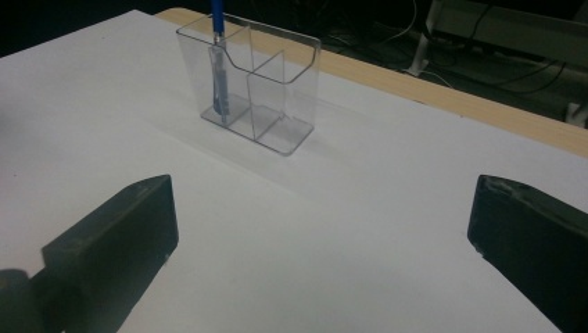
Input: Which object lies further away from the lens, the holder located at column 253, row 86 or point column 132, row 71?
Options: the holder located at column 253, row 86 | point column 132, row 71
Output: point column 132, row 71
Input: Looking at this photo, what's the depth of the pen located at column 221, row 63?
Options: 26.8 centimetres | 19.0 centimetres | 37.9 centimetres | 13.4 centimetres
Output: 26.8 centimetres
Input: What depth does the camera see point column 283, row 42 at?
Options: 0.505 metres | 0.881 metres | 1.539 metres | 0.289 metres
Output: 0.289 metres
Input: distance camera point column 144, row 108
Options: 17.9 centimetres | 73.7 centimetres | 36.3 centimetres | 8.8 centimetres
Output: 36.3 centimetres
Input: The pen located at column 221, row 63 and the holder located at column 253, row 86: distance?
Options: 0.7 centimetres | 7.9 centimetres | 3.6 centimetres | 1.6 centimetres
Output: 3.6 centimetres
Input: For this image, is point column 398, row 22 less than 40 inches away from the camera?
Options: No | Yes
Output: No
